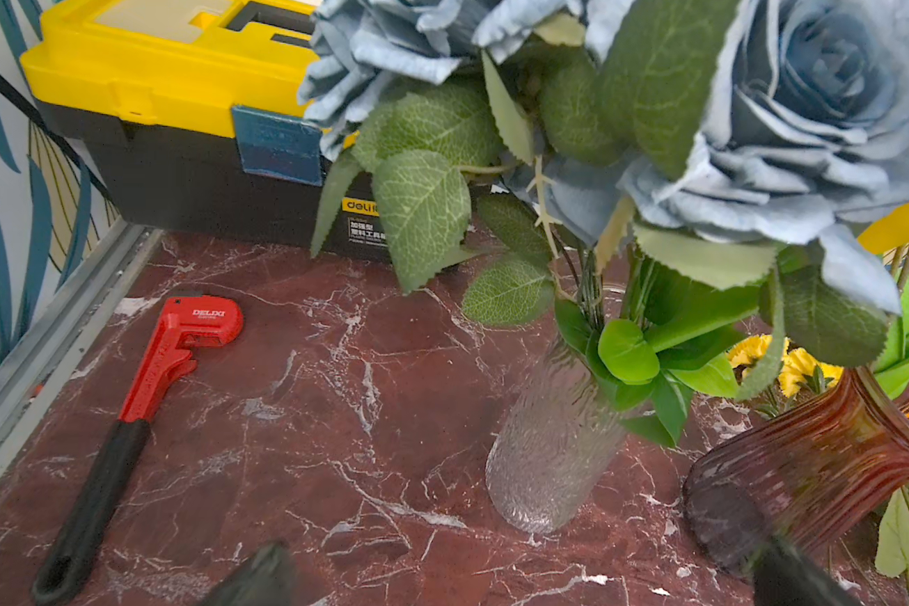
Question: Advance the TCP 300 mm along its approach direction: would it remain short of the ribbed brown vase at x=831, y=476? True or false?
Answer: false

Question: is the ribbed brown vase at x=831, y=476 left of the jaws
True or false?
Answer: false

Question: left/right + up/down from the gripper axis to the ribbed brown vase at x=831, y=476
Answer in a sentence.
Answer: Aligning the claw with the ribbed brown vase at x=831, y=476 in the tool frame takes 20.1 cm to the right and 15.0 cm down.

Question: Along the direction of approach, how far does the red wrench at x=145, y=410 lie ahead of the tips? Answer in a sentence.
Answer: The gripper's remaining advance to be level with the red wrench at x=145, y=410 is 20.9 cm.

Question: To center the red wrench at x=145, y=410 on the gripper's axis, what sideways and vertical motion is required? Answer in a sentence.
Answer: To center the red wrench at x=145, y=410 on the tool axis, the gripper moves 27.9 cm to the left and 14.1 cm down.

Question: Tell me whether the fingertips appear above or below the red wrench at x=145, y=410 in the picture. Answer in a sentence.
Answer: In the picture, the fingertips are below the red wrench at x=145, y=410.

